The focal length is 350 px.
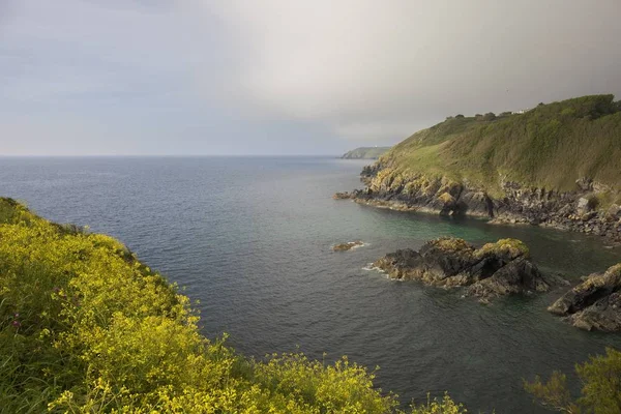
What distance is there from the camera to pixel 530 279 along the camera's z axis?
56.5m

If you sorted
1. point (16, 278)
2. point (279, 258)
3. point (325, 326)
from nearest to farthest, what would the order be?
point (16, 278)
point (325, 326)
point (279, 258)

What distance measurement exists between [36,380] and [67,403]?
196 cm

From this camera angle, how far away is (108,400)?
9648 millimetres

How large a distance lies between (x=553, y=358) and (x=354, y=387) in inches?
1305

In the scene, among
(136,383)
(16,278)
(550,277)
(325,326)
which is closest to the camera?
(136,383)

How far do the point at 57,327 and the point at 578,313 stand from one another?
5725 cm

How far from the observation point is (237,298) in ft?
175

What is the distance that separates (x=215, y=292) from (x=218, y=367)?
4477cm

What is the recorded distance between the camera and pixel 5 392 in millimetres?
8656

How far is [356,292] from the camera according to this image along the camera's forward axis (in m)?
56.8

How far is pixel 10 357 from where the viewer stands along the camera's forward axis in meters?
9.29

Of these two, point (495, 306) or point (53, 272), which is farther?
point (495, 306)

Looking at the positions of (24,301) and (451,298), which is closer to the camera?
(24,301)

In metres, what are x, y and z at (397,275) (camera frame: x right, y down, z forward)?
(15.55, 12.24, 62.16)

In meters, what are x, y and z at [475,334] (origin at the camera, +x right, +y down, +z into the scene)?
(20.82, 16.12, 44.09)

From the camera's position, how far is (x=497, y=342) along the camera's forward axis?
42375mm

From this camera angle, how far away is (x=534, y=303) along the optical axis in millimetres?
51562

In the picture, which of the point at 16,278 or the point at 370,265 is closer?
the point at 16,278

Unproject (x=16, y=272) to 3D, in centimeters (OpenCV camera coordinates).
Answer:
(-1175, 262, 1395)

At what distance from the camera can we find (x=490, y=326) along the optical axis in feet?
151

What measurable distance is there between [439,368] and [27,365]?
3763cm

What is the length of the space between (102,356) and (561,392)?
34.6 m
